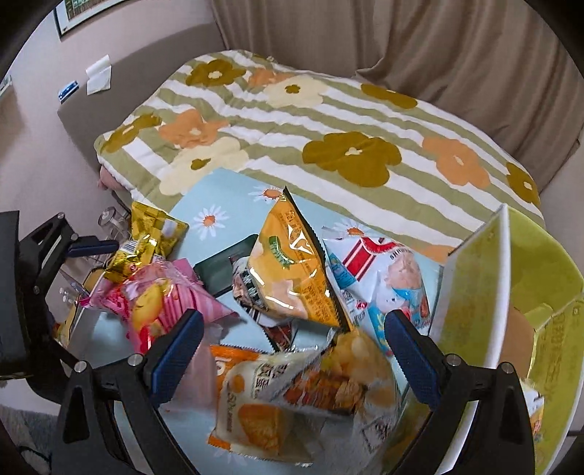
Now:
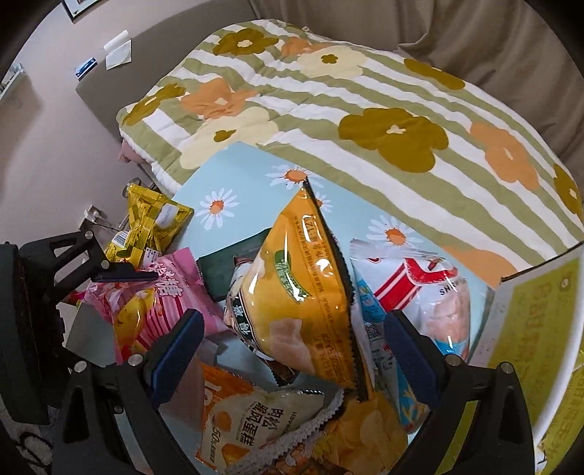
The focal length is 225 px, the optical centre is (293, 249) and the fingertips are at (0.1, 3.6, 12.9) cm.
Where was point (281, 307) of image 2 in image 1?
[277, 272]
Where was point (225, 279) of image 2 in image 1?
[222, 276]
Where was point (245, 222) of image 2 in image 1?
[234, 231]
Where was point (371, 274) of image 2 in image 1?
[337, 248]
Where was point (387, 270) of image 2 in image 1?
[349, 244]
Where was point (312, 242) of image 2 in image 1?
[293, 229]
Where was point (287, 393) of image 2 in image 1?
[287, 354]
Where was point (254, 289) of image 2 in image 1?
[257, 262]
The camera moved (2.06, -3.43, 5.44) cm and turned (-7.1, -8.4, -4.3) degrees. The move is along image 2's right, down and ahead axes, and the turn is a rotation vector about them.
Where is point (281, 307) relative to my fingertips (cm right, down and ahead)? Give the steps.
Same point in image 1: (277, 272)
Lens distortion: small
Without the rotation = (277, 272) rotated by (7.1, 8.4, 4.3) degrees = (309, 244)
Parallax in y = 244 - 307 = -63 px
Pixels from centre = 244 - 249 = -5 px
Depth = (focal length · move down - pixels from centre · move ahead) / parallax = (225 · (-3.43) - (-5) · 5.44) / (-63) = (-771.75 - (-27.2)) / (-63) = -744.55 / (-63) = 11.8 cm
Right of the camera = (x - centre x) · depth / focal length = (281 - 293) · 11.8 / 225 = -0.6 cm
Down from the camera = (y - centre y) · depth / focal length = (307 - 249) · 11.8 / 225 = 3.0 cm
From the fingertips = (right, down, depth) - fingertips = (-0.6, 3.0, 11.8) - (0.1, 3.6, 12.9) = (-0.7, -0.6, -1.1) cm
Between the fingers? yes
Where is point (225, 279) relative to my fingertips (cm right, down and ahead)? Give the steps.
Same point in image 1: (222, 276)
Lens distortion: small
Without the rotation = (222, 276) rotated by (7.1, 8.4, 4.3) degrees = (257, 244)
Parallax in y = 244 - 279 = -35 px
Pixels from centre = 244 - 249 = -5 px
Depth = (focal length · move down - pixels from centre · move ahead) / parallax = (225 · (-3.43) - (-5) · 5.44) / (-35) = (-771.75 - (-27.2)) / (-35) = -744.55 / (-35) = 21.3 cm
Right of the camera ≈ -6.6 cm
Down from the camera ≈ 2.9 cm
From the fingertips = (right, down, depth) - fingertips = (-6.6, 2.9, 21.3) - (0.1, 3.6, 12.9) = (-6.7, -0.7, 8.4) cm
Between the fingers? no
